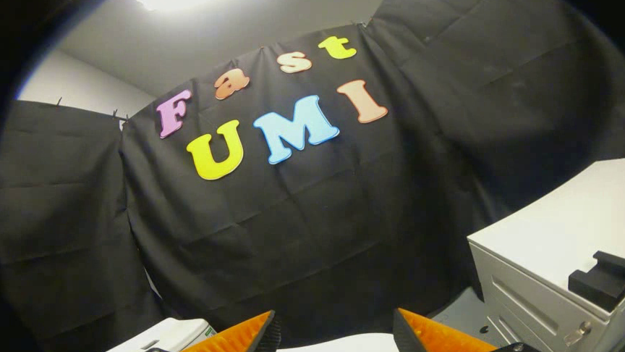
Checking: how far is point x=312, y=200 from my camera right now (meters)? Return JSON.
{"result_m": 1.026}
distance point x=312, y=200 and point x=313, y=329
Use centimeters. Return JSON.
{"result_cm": 69.2}
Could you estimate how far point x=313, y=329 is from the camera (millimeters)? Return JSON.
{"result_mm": 866}
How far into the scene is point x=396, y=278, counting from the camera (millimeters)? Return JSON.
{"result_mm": 918}
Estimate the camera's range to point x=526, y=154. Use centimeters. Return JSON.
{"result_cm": 58.0}
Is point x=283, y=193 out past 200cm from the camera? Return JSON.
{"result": false}
